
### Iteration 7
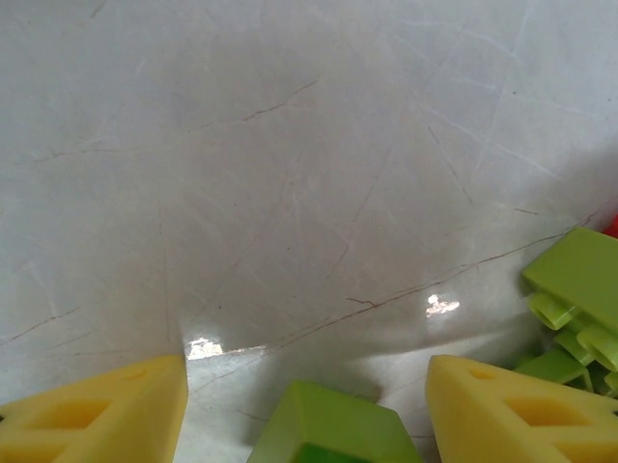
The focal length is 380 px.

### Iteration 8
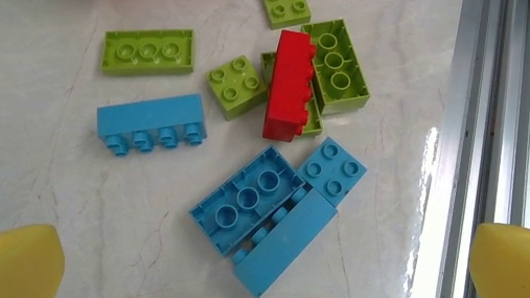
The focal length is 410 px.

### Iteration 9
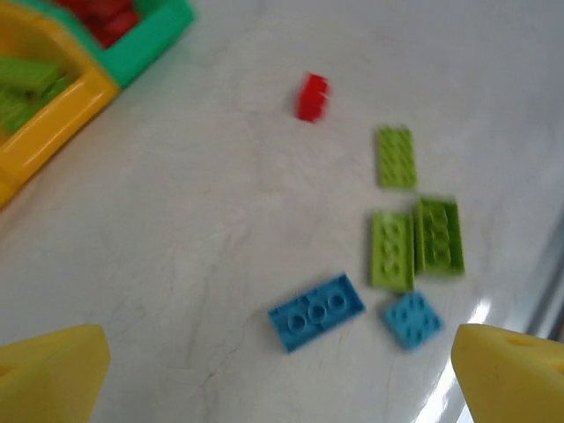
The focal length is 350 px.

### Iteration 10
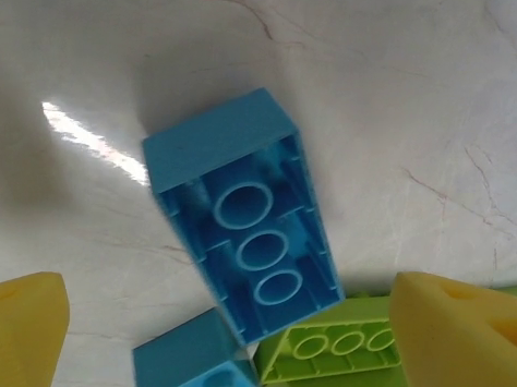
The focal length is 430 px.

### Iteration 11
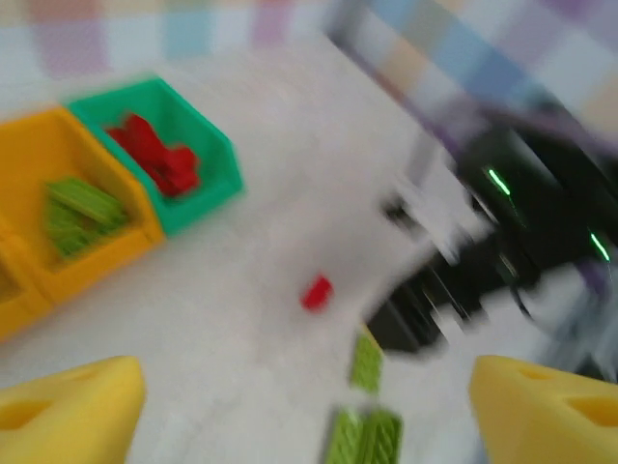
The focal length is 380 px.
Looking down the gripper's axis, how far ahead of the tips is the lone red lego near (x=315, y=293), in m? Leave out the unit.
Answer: 0.288
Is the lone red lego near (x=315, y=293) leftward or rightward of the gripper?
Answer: right
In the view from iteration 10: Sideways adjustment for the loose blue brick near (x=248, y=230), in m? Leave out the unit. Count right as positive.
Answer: 0.005
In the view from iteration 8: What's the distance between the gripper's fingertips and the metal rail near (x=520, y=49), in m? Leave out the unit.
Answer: 0.313
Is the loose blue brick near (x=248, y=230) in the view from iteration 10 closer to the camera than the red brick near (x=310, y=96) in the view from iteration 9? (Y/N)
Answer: Y.
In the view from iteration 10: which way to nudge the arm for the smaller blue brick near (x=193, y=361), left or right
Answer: left
